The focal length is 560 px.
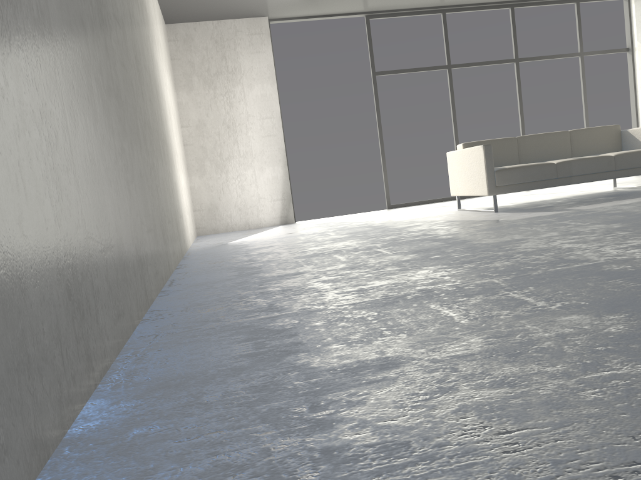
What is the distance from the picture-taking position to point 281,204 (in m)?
6.84

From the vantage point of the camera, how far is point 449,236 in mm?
3512

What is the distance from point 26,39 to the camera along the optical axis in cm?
121

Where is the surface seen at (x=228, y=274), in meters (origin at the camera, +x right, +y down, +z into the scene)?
(-0.51, 0.19, 3.08)

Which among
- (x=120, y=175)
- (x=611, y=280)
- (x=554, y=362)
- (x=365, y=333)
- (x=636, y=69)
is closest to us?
(x=554, y=362)

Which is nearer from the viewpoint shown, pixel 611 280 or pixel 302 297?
pixel 611 280

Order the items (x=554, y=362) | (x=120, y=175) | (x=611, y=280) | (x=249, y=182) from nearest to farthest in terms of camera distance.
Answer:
1. (x=554, y=362)
2. (x=611, y=280)
3. (x=120, y=175)
4. (x=249, y=182)

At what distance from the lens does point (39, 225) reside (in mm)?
1114

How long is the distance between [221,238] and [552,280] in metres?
4.37

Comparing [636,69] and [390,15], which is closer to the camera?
[390,15]

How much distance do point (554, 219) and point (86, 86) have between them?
308cm

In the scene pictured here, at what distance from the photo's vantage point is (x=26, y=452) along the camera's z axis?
0.90 metres

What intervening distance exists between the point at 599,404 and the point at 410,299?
3.21 feet

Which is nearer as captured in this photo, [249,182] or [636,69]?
[249,182]

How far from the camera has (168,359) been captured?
1.53 meters

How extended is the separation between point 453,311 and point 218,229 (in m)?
5.34

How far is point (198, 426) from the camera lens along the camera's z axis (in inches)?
41.4

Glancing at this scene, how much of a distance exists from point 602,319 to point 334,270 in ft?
4.81

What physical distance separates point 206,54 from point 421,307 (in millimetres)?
5622

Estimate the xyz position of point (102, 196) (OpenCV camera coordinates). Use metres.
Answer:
(-0.68, -0.14, 1.75)

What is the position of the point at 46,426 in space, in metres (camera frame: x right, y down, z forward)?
(-0.49, 0.34, 1.00)

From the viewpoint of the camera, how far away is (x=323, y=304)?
1.98 metres

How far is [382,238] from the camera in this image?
3.90 metres
